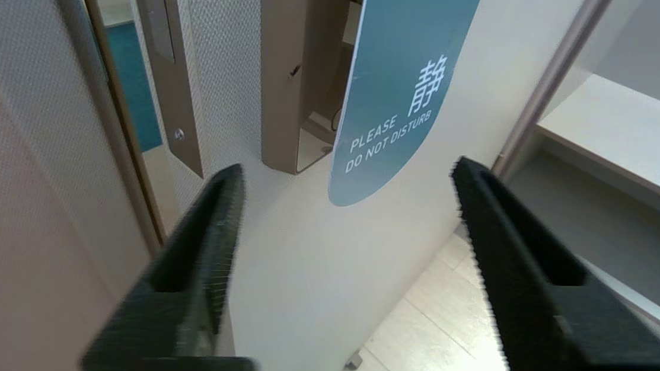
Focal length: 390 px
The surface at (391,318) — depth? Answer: 105.4cm
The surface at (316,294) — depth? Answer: 48.3cm
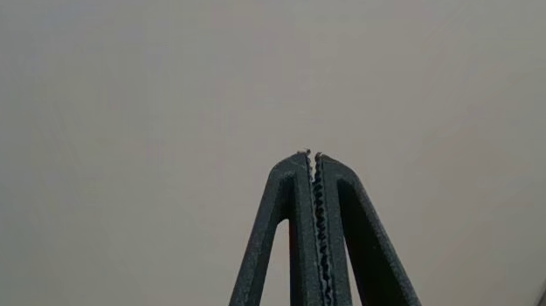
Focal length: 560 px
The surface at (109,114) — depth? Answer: 55.8cm
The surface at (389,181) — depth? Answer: 61.3cm
